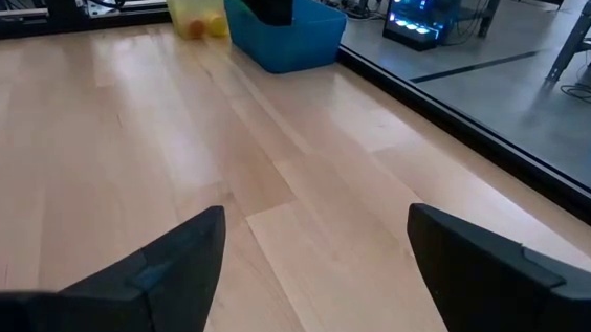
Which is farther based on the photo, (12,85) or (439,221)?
(12,85)

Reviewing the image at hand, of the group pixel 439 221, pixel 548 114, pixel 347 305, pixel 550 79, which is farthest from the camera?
pixel 550 79

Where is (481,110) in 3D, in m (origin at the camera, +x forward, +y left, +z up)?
(2.262, -1.213, 0.362)

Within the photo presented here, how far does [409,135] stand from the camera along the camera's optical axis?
365 mm

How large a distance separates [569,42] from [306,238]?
3.459m

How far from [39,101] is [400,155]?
419mm

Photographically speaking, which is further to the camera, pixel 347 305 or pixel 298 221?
pixel 298 221

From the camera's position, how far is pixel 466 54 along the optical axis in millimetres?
3124

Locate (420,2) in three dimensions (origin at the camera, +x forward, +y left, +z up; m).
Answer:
(3.122, -1.133, 1.482)

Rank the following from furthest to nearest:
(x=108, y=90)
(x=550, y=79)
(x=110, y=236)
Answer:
(x=550, y=79)
(x=108, y=90)
(x=110, y=236)

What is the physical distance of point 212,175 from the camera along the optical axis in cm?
30.1

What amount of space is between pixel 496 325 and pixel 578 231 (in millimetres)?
268

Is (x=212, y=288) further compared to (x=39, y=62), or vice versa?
(x=39, y=62)

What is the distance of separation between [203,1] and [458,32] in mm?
3660

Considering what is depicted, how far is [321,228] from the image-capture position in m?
0.259

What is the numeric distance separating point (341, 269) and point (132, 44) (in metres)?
0.516

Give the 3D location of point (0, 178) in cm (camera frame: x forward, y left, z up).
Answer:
(28.5, 25.9, -1.1)

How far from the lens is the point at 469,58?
3.054 m

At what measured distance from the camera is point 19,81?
432 mm

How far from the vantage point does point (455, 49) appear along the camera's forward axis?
3212 mm

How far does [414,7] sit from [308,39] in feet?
10.492

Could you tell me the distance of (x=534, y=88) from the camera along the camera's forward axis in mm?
2590

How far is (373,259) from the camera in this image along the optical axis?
0.789 ft
